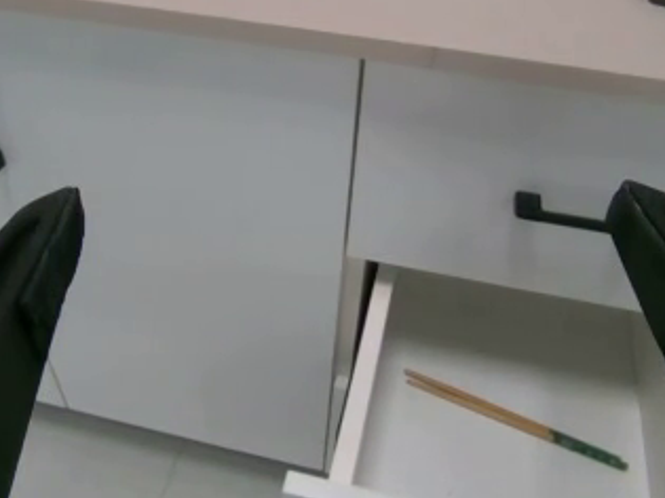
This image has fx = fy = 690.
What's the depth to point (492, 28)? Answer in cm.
About 51.5 cm
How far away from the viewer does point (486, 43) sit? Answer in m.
About 0.498 m
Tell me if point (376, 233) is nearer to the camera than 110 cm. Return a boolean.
True
